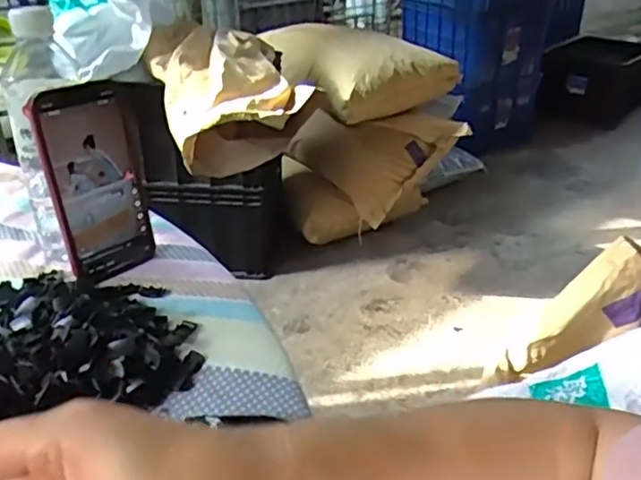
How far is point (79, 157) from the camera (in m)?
0.510
